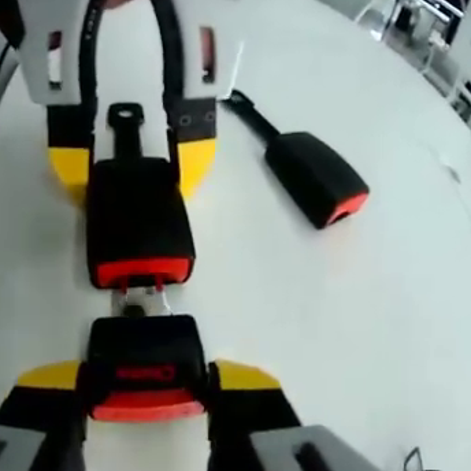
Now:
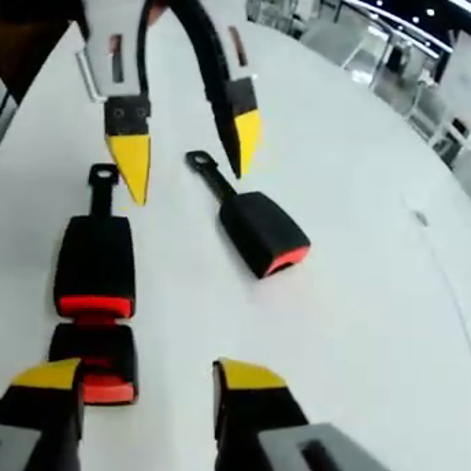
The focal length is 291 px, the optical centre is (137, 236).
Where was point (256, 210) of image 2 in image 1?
[308, 151]
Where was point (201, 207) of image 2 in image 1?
[245, 148]
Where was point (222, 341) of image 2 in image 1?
[284, 303]
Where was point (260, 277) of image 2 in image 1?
[320, 227]
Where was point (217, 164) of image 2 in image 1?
[252, 104]
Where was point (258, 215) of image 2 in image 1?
[311, 157]
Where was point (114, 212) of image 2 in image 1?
[145, 154]
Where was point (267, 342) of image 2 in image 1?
[333, 304]
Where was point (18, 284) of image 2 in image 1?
[35, 250]
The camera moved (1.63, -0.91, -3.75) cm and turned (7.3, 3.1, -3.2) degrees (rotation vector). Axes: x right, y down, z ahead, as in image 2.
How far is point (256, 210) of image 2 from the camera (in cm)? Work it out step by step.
Match in image 1: (308, 151)
Lens distortion: too large to triangulate
Depth ≈ 22.3 cm
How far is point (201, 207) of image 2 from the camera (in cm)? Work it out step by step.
Match in image 1: (245, 148)
Lens distortion: too large to triangulate
Depth ≈ 25.4 cm
